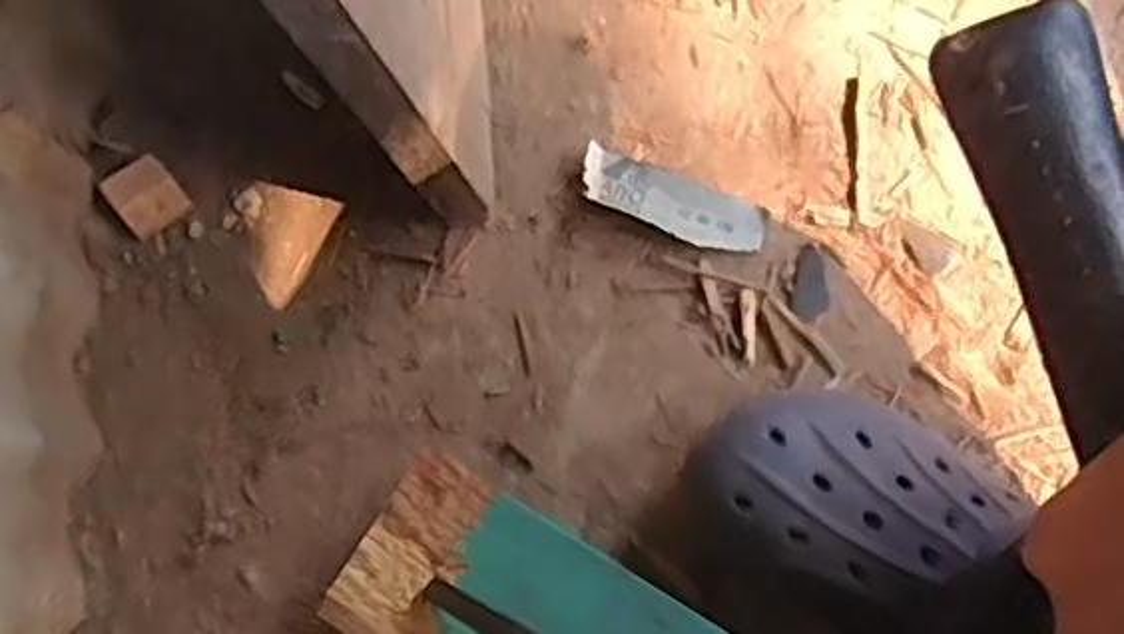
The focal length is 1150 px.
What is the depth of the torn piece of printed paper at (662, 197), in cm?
64.4
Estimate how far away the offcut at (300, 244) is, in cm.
64.0
